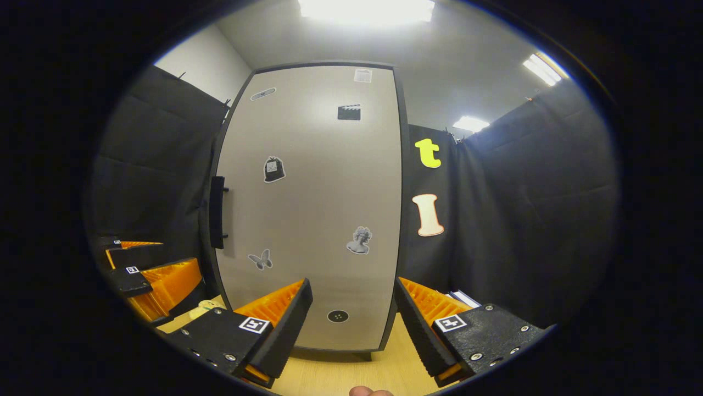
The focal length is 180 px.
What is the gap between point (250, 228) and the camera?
284mm

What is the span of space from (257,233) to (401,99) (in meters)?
0.415

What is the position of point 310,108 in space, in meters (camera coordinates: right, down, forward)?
(-0.085, -0.216, 0.300)

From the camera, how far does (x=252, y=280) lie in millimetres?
276

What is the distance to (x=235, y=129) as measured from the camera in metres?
0.295

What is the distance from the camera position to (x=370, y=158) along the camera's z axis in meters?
0.292

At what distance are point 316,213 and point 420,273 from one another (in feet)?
3.377

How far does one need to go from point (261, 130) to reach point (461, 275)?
3.627 ft

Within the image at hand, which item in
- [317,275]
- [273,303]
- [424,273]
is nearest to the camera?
[273,303]

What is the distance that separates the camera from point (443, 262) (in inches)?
35.33

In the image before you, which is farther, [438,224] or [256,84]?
[438,224]

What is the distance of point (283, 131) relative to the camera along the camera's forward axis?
0.297 metres

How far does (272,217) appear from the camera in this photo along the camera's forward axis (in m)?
0.287

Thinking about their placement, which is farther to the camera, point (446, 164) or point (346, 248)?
point (446, 164)

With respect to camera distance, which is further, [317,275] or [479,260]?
[479,260]

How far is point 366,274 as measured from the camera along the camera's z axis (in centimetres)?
28.5

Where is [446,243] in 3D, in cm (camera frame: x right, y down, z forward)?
(56.5, 28.4, 92.1)

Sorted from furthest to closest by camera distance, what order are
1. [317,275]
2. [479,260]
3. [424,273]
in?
[424,273]
[479,260]
[317,275]

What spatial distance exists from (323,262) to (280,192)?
0.517ft

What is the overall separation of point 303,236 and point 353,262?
0.100m

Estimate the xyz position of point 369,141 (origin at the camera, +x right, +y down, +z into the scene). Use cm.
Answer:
(3.0, -12.3, 29.4)

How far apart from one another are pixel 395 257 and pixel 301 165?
24.5 cm

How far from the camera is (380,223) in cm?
28.8
